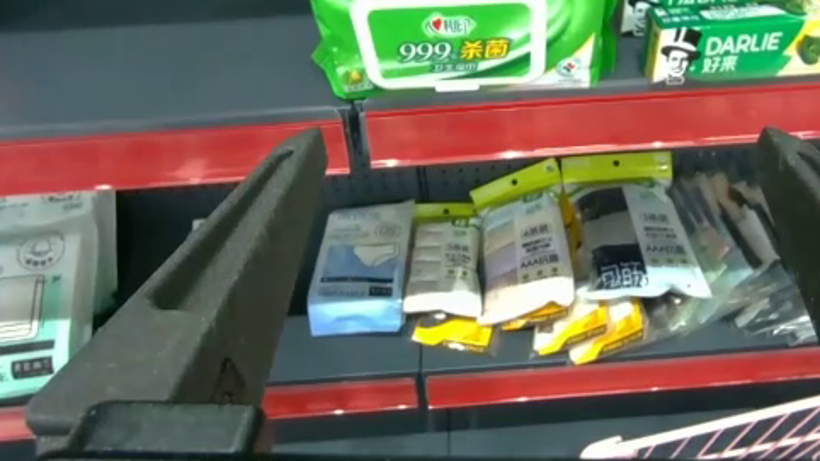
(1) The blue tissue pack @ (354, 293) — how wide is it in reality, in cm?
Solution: 11.6 cm, roughly.
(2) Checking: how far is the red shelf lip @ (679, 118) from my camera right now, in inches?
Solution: I'd estimate 15.8 in.
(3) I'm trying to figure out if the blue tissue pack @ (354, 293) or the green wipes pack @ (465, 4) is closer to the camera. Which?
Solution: The green wipes pack, I think.
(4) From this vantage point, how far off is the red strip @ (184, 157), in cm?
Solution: Looks like 38.3 cm.
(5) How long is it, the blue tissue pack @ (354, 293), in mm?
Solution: My estimate is 173 mm.
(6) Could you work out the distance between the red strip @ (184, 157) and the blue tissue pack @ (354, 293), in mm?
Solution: Somewhere around 376 mm.
